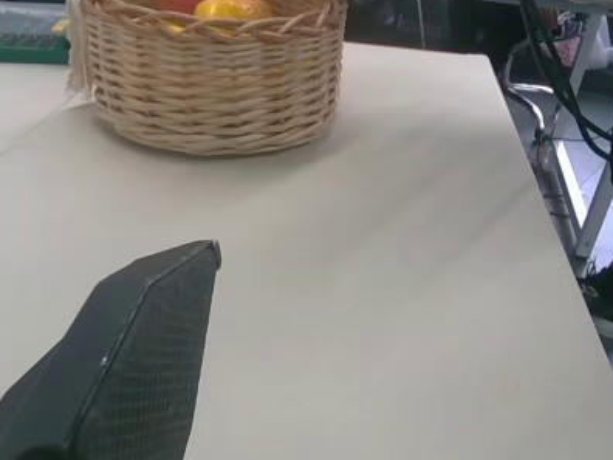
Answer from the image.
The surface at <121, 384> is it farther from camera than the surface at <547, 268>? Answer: no
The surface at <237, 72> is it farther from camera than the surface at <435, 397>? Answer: yes
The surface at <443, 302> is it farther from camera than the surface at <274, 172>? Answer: no
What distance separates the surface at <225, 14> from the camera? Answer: 45.3 centimeters
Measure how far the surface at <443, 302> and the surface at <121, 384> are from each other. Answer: 27.1 centimeters
